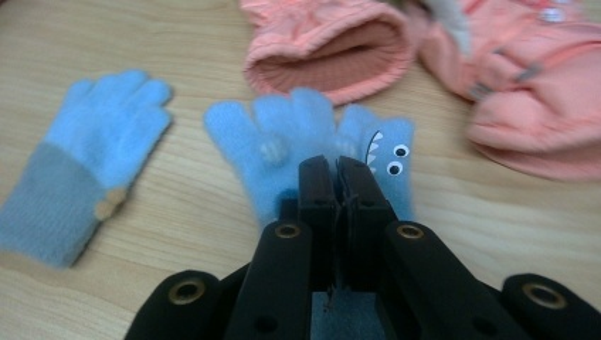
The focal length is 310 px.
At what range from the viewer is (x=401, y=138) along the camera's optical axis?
0.445 ft

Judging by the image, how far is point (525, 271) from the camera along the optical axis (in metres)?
0.140

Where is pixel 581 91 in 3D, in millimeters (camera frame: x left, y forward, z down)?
(-120, 130, -33)

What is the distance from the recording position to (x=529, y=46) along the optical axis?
148 millimetres

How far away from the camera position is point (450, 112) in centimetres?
18.6

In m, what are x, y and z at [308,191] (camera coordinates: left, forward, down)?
(-0.002, 0.083, 0.006)

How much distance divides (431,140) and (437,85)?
0.143 ft

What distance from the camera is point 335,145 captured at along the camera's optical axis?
0.130 m

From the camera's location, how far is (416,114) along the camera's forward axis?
0.617ft

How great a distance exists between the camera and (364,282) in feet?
0.247

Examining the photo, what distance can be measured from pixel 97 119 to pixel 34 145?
0.049 meters

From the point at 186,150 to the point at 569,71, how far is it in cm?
20.0

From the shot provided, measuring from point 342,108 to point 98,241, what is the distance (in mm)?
158

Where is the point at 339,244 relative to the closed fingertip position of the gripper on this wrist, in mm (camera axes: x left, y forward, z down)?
(-2, -29, 14)

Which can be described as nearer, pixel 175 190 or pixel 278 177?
pixel 278 177

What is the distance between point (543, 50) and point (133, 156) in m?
0.223

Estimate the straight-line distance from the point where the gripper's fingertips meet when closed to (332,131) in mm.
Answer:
33

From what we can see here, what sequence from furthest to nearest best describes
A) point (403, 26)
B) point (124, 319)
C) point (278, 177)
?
point (403, 26)
point (124, 319)
point (278, 177)

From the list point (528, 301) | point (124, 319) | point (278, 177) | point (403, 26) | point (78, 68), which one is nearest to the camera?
point (528, 301)

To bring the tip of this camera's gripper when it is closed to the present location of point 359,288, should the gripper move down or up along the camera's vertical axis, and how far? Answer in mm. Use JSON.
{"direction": "down", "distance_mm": 23}

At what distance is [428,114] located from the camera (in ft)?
0.614

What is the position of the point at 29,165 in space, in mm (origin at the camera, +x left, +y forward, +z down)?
(159, 180, -3)

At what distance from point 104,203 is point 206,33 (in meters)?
0.154

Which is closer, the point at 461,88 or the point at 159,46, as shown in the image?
the point at 461,88

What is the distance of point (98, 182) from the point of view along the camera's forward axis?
0.170 meters

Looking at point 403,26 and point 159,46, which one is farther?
point 159,46

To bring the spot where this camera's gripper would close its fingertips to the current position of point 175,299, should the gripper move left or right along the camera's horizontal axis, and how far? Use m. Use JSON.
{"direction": "left", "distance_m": 0.031}
